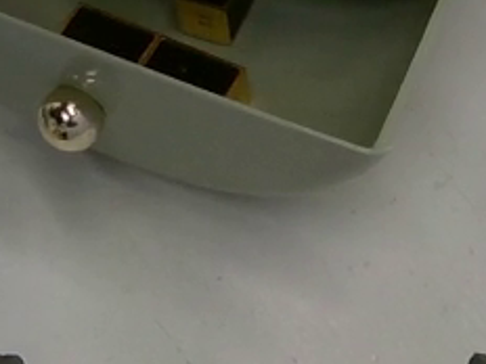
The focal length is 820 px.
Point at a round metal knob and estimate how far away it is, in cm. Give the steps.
Location: (70, 114)
Edges: (45, 103), (97, 137)
Size in pixels = √((97 - 45)² + (137 - 103)²) = 62 px
Actual size ≈ 2.1 cm
Distance from the camera = focal length × actual size / size in pixels = 820 × 2.1 / 62 = 27.8 cm
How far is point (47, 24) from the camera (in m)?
0.34
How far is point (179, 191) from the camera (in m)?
0.34
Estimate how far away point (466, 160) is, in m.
0.35
